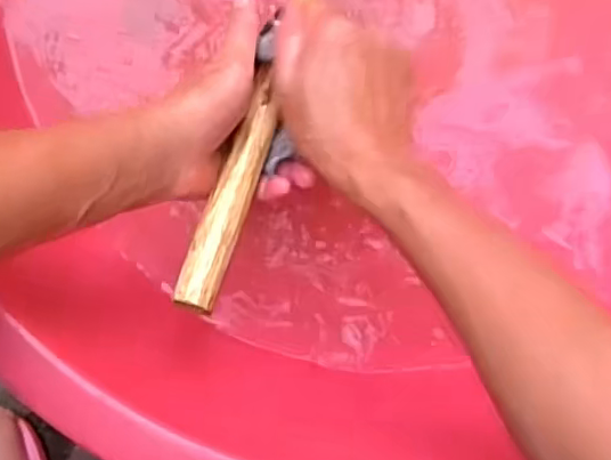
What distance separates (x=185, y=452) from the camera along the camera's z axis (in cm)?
35.9

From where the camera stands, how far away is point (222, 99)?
0.378 metres

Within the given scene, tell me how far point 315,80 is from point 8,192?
17.4 cm

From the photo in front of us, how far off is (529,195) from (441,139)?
2.85 inches

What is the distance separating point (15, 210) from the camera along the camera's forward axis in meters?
0.301

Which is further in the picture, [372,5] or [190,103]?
[372,5]

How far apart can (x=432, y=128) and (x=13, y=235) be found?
1.013ft

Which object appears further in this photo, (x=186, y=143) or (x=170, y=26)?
(x=170, y=26)

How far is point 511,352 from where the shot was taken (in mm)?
292

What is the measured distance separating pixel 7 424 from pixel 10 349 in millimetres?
175

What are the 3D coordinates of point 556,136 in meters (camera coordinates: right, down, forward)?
(0.177, -0.067, 0.495)

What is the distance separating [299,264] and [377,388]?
4.00 inches

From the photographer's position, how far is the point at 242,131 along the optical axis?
0.419 metres

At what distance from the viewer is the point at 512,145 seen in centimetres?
49.6

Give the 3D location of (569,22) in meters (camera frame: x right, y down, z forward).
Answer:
(0.187, -0.148, 0.493)

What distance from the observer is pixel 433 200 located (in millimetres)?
350

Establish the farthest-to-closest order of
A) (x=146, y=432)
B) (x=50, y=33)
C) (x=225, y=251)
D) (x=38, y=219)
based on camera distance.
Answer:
(x=50, y=33), (x=225, y=251), (x=146, y=432), (x=38, y=219)

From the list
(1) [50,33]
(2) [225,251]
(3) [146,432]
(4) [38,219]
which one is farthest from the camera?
(1) [50,33]

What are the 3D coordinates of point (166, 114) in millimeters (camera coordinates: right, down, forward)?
(-74, -61, 357)

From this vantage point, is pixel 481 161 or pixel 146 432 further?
pixel 481 161

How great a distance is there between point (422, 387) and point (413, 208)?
18.4 cm

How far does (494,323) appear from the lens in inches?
11.92

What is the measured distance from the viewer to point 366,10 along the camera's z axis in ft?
1.624
